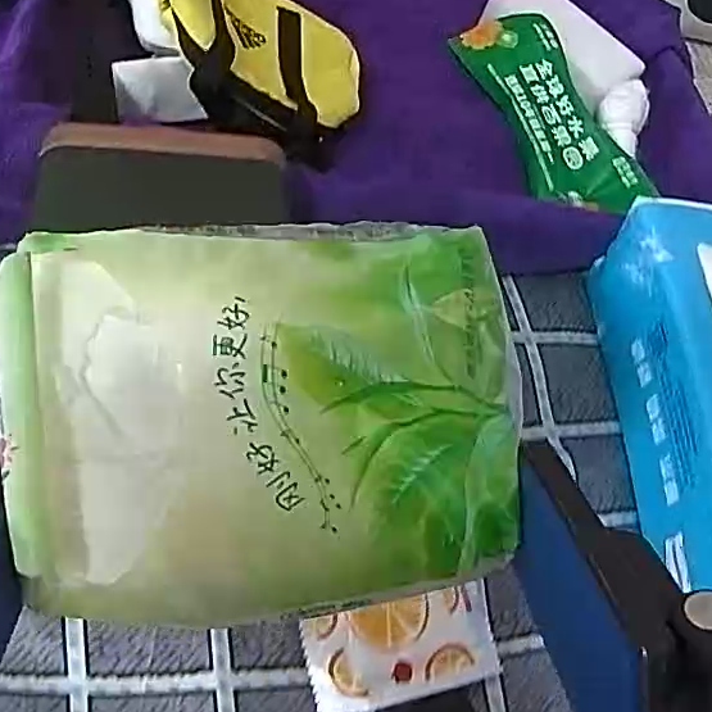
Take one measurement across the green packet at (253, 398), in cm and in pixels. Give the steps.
Actual size ~ 5.3 cm
Edge pixels: (251, 234), (256, 617)
Size in pixels = sqrt((256 - 251)**2 + (617 - 234)**2) = 383 px
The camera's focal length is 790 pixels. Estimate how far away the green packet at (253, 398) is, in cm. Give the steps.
Distance from the camera = focal length * actual size / size in pixels = 790 * 5.3 / 383 = 10.9 cm
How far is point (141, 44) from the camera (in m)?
0.317
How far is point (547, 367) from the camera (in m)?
0.293
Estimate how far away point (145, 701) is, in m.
0.200
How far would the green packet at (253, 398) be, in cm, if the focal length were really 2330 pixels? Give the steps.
Distance from the camera = focal length * actual size / size in pixels = 2330 * 5.3 / 383 = 32.2 cm
